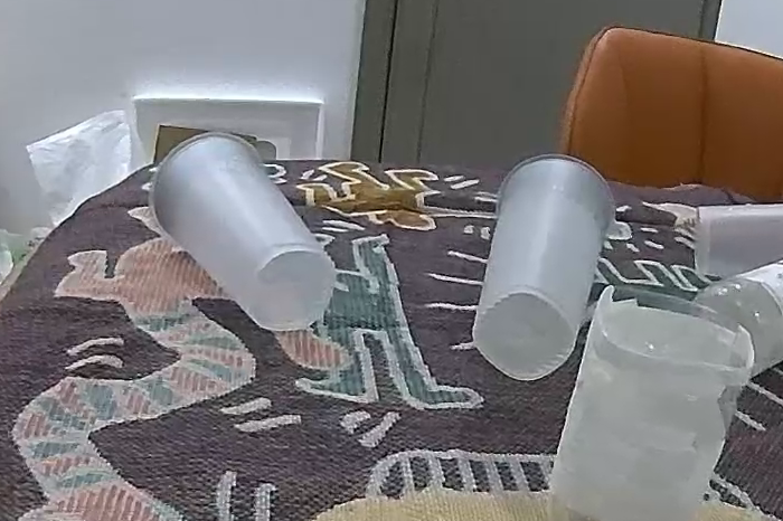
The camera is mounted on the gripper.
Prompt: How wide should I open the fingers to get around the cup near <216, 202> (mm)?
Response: 65 mm.

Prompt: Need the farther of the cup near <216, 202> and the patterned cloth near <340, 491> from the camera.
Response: The cup.

